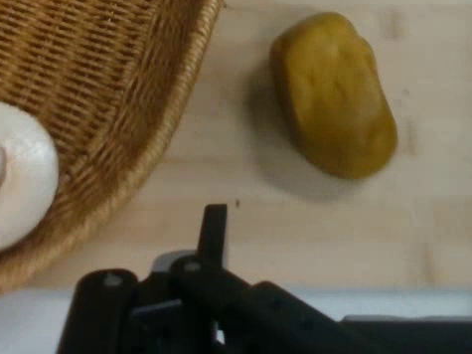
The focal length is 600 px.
Question: Would cropping away the right half of this picture keep the yellow-brown potato in view?
Answer: no

Question: If a marble started at the yellow-brown potato and rolled straight toward the right edge of the photo, would it cross the photo's centre line?
Answer: no

